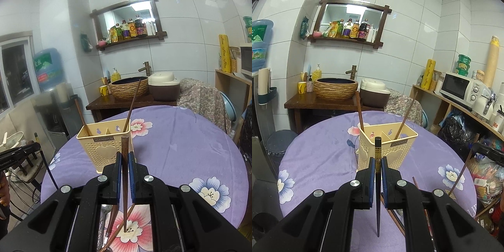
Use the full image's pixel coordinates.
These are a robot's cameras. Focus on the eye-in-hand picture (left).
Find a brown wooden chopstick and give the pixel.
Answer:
(125, 183)

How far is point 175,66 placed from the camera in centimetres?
103.5

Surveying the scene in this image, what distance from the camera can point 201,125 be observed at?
18.29 inches

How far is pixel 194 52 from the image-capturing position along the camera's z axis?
88.0 centimetres

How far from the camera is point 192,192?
0.062m

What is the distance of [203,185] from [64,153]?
0.546m

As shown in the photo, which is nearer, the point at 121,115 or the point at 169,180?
the point at 169,180

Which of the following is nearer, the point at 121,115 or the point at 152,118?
the point at 152,118

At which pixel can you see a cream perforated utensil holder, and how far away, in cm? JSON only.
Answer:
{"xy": [104, 147], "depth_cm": 30.0}

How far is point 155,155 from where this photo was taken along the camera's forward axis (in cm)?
39.3

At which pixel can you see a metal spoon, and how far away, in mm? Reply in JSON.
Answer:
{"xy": [104, 211], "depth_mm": 242}

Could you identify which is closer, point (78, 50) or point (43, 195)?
point (43, 195)

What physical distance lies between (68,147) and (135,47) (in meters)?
1.131

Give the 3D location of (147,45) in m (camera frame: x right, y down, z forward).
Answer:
(0.224, -0.823, 1.004)

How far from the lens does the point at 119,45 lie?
1.086 m

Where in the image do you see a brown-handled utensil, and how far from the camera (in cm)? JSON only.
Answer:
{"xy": [111, 219], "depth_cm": 22.1}

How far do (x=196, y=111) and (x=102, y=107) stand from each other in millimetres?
753

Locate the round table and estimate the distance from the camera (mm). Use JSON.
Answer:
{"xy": [192, 145], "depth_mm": 385}

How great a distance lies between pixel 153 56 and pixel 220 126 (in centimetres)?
90.9

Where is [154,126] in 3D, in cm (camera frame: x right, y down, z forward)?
(13.1, 0.2, 54.4)

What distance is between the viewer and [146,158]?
390 millimetres

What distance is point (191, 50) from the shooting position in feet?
2.896
